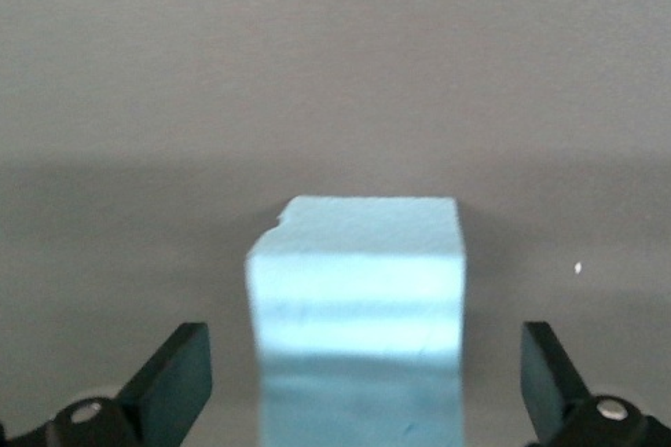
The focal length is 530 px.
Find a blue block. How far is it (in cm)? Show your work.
Location: (356, 281)
Opposite edges: (254, 328), (460, 330)
Size in the image = √((460 − 254)² + (330 − 328)²) = 206 px
Real size ≈ 6.1 cm
Depth = focal length × real size / size in the image = 530 × 6.1 / 206 = 15.7 cm
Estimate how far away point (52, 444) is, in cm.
9.6
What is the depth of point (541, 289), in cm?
19.7
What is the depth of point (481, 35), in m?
0.181
